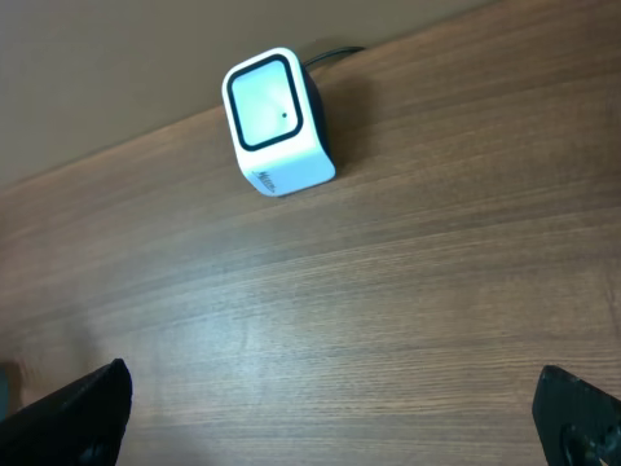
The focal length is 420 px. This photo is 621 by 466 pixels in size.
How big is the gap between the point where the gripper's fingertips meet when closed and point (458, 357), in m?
0.279

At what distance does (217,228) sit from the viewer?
49.7cm

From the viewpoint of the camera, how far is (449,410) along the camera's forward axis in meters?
0.330

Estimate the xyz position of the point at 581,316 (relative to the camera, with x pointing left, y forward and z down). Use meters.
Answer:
(-0.207, 0.307, 0.064)

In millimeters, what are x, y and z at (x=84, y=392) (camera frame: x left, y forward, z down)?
(42, 80, 30)

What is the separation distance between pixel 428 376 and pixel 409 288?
3.00 inches

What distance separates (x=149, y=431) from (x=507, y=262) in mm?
402

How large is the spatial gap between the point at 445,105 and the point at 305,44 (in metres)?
0.176

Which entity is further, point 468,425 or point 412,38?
point 412,38

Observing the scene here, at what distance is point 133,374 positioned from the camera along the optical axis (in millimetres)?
489

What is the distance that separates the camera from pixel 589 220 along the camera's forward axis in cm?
32.4

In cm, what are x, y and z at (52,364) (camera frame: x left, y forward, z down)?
(33.2, 55.6, 17.0)

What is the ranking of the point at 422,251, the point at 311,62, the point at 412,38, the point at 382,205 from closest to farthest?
1. the point at 422,251
2. the point at 382,205
3. the point at 412,38
4. the point at 311,62

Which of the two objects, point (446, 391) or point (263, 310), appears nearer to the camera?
point (446, 391)

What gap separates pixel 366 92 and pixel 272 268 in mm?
218

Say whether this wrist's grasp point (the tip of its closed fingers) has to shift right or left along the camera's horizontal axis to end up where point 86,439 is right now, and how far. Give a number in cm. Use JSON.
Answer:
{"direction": "left", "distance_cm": 4.7}

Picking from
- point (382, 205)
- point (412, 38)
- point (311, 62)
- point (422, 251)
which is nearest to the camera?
point (422, 251)

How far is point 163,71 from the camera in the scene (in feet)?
1.648

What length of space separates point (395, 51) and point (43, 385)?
59.6cm

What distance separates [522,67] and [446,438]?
0.338m

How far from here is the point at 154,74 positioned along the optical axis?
0.506m

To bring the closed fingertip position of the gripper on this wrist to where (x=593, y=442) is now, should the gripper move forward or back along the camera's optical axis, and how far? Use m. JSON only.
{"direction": "back", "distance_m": 0.023}

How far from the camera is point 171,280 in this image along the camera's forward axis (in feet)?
1.659

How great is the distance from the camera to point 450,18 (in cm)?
43.8

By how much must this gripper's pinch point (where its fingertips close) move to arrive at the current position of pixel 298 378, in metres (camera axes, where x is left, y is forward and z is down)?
(0.016, 0.302, 0.103)

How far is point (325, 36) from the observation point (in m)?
0.464

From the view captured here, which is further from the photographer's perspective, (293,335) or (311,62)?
(311,62)
